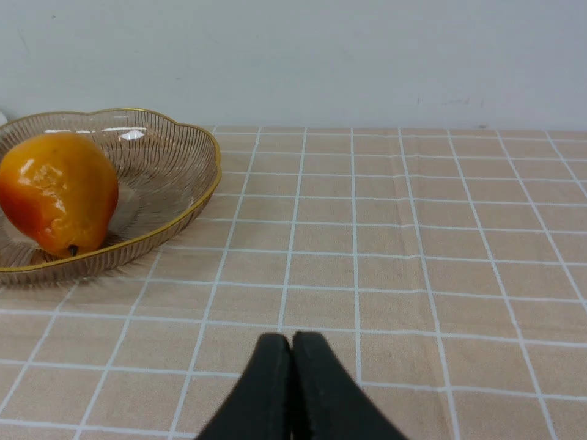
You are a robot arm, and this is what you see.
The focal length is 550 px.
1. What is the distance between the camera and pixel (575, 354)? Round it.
about 0.32 m
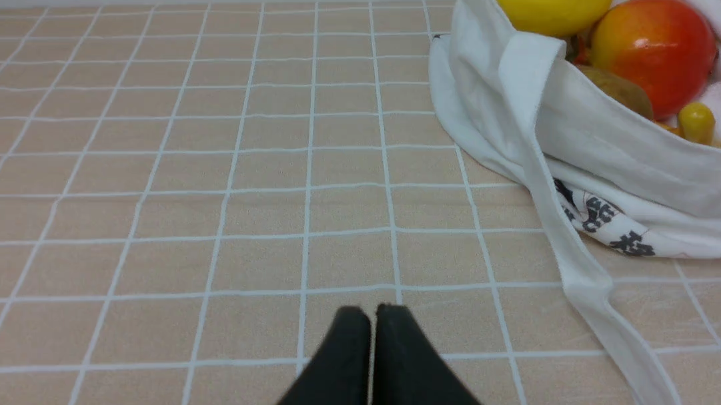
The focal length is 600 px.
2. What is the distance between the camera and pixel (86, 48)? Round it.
about 0.47 m
